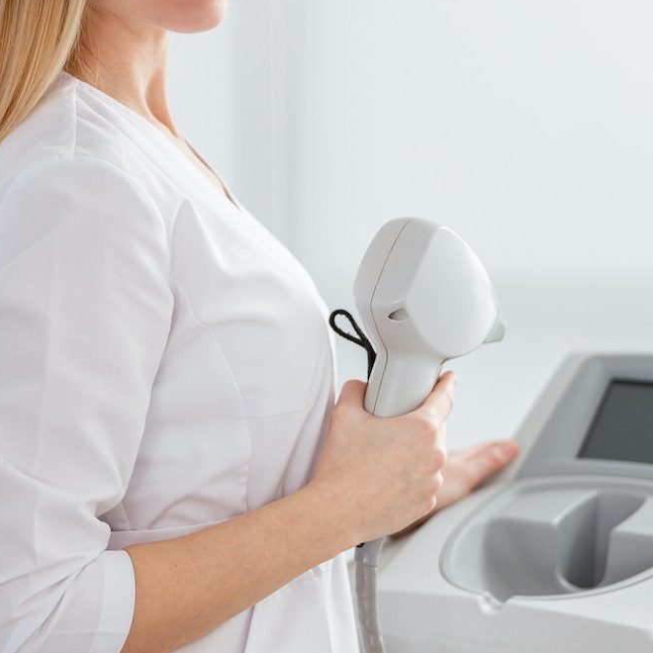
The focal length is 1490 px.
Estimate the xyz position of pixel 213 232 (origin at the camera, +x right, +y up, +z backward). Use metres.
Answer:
(-0.08, 0.07, -1.07)

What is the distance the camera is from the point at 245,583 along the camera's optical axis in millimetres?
1026

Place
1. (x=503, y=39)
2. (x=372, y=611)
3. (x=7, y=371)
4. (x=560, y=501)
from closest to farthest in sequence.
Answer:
(x=7, y=371) → (x=372, y=611) → (x=560, y=501) → (x=503, y=39)

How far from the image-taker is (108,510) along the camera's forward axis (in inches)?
41.7

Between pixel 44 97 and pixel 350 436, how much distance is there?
1.09 feet

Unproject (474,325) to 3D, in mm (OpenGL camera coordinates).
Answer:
(111, 1, -1122)

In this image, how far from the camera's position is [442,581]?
4.10ft

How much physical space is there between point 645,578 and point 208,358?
42cm

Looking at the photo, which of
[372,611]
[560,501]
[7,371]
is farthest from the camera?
[560,501]

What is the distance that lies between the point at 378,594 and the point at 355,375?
4.19 ft

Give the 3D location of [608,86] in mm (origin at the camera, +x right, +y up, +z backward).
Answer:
(412, 350, -2154)

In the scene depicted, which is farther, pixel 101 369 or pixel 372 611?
pixel 372 611

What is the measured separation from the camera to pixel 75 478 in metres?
0.97

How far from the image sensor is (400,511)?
1.10m

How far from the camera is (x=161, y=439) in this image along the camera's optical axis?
1.05 metres

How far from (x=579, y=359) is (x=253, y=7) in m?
0.97

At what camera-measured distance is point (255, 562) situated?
3.36 ft

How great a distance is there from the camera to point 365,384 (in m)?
1.14

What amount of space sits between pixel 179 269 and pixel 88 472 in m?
0.15

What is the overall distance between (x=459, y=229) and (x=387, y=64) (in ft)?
0.89

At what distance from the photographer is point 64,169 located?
0.99 metres
